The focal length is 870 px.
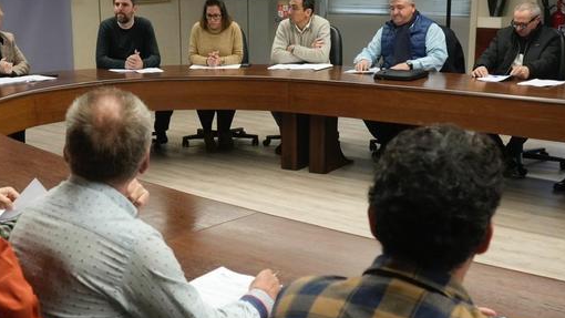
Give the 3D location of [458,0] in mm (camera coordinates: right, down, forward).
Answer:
(1758, -1591, 8970)

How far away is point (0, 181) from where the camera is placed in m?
2.91

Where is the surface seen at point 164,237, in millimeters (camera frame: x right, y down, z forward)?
(-321, 214, 2334)

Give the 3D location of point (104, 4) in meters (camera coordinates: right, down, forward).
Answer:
(-1.71, -1.48, 8.28)

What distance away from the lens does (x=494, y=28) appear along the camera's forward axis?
27.9ft

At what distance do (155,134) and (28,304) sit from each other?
5283 millimetres

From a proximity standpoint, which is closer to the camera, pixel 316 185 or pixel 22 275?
pixel 22 275

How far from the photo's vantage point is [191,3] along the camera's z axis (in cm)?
912

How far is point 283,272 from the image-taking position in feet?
6.94

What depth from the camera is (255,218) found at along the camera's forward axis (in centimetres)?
256

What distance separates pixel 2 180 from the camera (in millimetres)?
2923

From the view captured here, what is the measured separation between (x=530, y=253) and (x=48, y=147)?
13.0 ft

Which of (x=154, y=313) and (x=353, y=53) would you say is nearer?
(x=154, y=313)

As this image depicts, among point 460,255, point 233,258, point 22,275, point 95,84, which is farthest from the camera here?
point 95,84

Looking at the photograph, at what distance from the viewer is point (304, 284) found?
1.25 m

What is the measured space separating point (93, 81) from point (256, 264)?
12.2 ft

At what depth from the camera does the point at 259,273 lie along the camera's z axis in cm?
204

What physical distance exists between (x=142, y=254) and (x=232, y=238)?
33.9 inches

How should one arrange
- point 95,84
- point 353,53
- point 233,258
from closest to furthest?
point 233,258, point 95,84, point 353,53

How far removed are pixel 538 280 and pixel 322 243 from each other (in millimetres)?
563

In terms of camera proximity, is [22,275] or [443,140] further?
[22,275]

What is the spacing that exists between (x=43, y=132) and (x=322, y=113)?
2.97 meters

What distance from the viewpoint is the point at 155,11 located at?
872 centimetres
